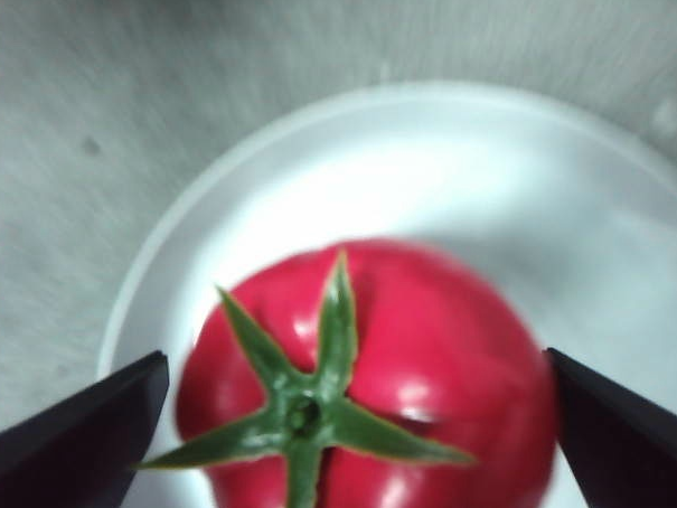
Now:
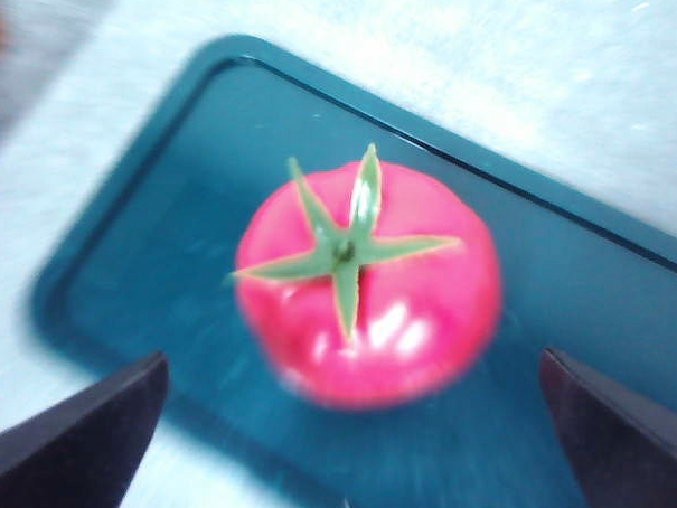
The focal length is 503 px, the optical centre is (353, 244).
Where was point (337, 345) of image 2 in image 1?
out of view
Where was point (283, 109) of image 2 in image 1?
out of view
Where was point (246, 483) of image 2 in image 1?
out of view
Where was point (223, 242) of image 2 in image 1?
out of view
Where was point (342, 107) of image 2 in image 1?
out of view
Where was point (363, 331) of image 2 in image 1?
out of view
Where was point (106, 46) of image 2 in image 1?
out of view
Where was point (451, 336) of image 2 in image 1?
out of view
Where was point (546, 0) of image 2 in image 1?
out of view
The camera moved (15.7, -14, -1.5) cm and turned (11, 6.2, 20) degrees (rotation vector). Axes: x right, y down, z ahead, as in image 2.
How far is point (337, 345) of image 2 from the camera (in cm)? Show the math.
Same point in image 1: out of view, so can't triangulate
Depth by eye ≈ 13.7 cm
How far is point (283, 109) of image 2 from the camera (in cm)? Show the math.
Same point in image 1: out of view, so can't triangulate
Depth by eye ≈ 22.3 cm
